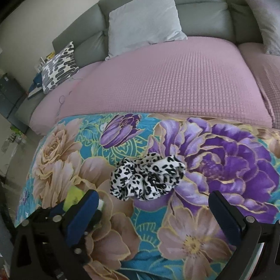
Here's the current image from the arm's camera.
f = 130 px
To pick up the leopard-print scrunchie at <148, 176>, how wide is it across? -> ~5.1 centimeters
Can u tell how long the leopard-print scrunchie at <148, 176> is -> ~7.5 centimeters
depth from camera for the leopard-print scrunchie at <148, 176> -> ~13.7 centimeters
